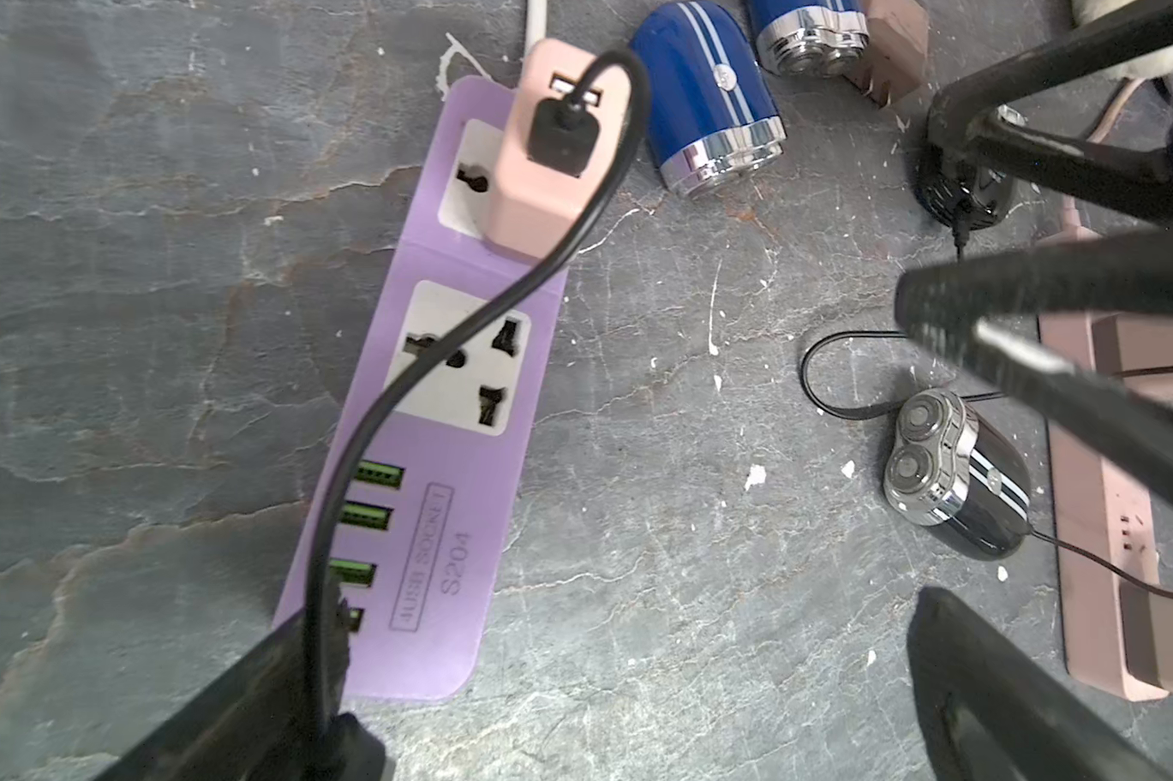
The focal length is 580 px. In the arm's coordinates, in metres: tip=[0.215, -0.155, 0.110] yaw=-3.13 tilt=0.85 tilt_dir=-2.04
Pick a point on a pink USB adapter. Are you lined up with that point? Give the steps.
Pink USB adapter: at (534, 171)
Where the gripper would land if it went straight down: (510, 570)
Gap right in the picture ≈ -0.012 m (measured parallel to the ground, though from here the point appears right of the landing spot)
Gap up in the picture ≈ 0.087 m
Picture right, in the arm's axes = (cos(yaw), sin(yaw)) = (cos(-3.13), sin(-3.13)) = (-1.000, -0.012)
Picture up, in the arm's axes = (-sin(yaw), cos(yaw)) = (0.012, -1.000)
Move = gap right × picture right + gap up × picture up = -0.012 × (-1.000, -0.012) + 0.087 × (0.012, -1.000) = (0.013, -0.087) m
Goal = tip + move = (0.215, -0.155) + (0.013, -0.087) = (0.228, -0.242) m
Distance to move = √(0.013² + (-0.087)²) = 0.088 m
Lined up (within 0.02 m)? 0.088 ≥ 0.02, so no
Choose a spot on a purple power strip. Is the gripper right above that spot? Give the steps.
Purple power strip: at (431, 438)
Where the gripper would land if it went straight down: (510, 570)
Gap right in the picture ≈ -0.024 m
Gap up in the picture ≈ 0.032 m
Picture right, in the arm's axes = (cos(yaw), sin(yaw)) = (cos(-3.13), sin(-3.13)) = (-1.000, -0.012)
Picture up, in the arm's axes = (-sin(yaw), cos(yaw)) = (0.012, -1.000)
Move = gap right × picture right + gap up × picture up = -0.024 × (-1.000, -0.012) + 0.032 × (0.012, -1.000) = (0.024, -0.032) m
Goal = tip + move = (0.215, -0.155) + (0.024, -0.032) = (0.239, -0.187) m
Distance to move = √(0.024² + (-0.032)²) = 0.040 m
Lined up (within 0.02 m)? 0.040 ≥ 0.02, so no
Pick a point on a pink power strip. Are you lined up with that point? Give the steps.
Pink power strip: at (1101, 510)
Where the gripper would land if it went straight down: (510, 570)
Gap right in the picture ≈ 0.309 m
Gap up in the picture ≈ 0.004 m
Picture right, in the arm's axes = (cos(yaw), sin(yaw)) = (cos(-3.13), sin(-3.13)) = (-1.000, -0.012)
Picture up, in the arm's axes = (-sin(yaw), cos(yaw)) = (0.012, -1.000)
Move = gap right × picture right + gap up × picture up = 0.309 × (-1.000, -0.012) + 0.004 × (0.012, -1.000) = (-0.309, -0.008) m
Goal = tip + move = (0.215, -0.155) + (-0.309, -0.008) = (-0.094, -0.163) m
Distance to move = √((-0.309)² + (-0.008)²) = 0.309 m
Lined up (within 0.02 m)? 0.309 ≥ 0.02, so no
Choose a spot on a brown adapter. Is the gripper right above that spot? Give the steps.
Brown adapter: at (892, 38)
Where the gripper would land if it went straight down: (510, 570)
Gap right in the picture ≈ 0.181 m
Gap up in the picture ≈ 0.217 m
Picture right, in the arm's axes = (cos(yaw), sin(yaw)) = (cos(-3.13), sin(-3.13)) = (-1.000, -0.012)
Picture up, in the arm's axes = (-sin(yaw), cos(yaw)) = (0.012, -1.000)
Move = gap right × picture right + gap up × picture up = 0.181 × (-1.000, -0.012) + 0.217 × (0.012, -1.000) = (-0.178, -0.219) m
Goal = tip + move = (0.215, -0.155) + (-0.178, -0.219) = (0.037, -0.374) m
Distance to move = √((-0.178)² + (-0.219)²) = 0.282 m
Lined up (within 0.02 m)? 0.282 ≥ 0.02, so no
